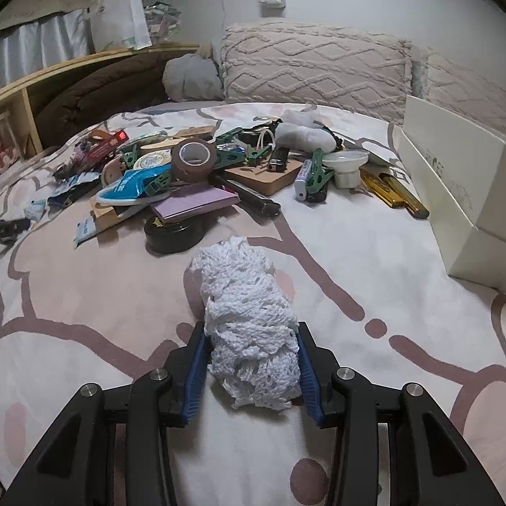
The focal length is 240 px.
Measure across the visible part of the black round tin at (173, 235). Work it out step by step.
Physical span ≈ 4.6 cm
Edge pixels: (145, 236), (205, 234)
Span in the image = √((205 − 145)² + (236 − 234)²) = 60 px
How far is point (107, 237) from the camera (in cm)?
19.0
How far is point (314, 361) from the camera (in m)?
0.085
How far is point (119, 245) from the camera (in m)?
0.181
